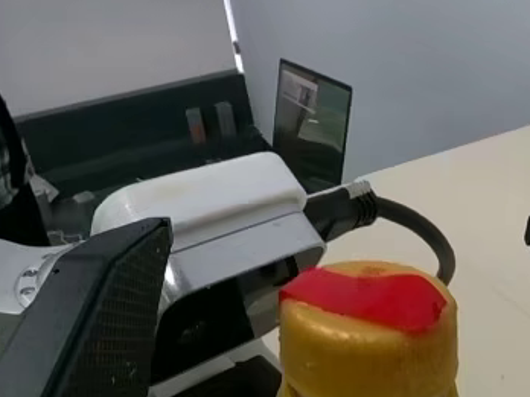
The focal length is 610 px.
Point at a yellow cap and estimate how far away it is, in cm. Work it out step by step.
Position in the image: (349, 365)
Edge pixels: (282, 365), (457, 365)
Size in the image = 457 - 282 = 175 px
Actual size ≈ 2.6 cm
Distance = focal length * actual size / size in the image = 610 * 2.6 / 175 = 9.1 cm
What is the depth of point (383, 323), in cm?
8.6
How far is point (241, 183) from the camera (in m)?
0.149
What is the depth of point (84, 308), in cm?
6.9
